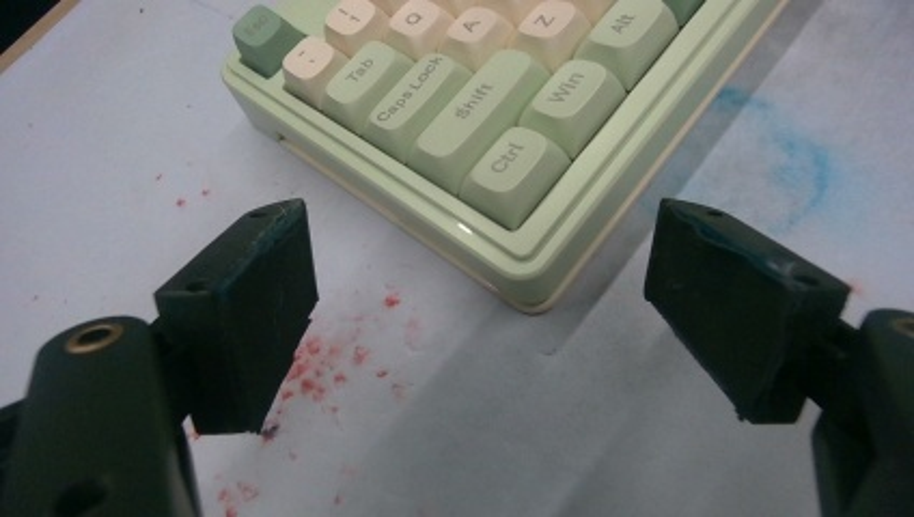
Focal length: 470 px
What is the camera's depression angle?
About 59 degrees

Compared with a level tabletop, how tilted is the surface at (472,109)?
About 2 degrees

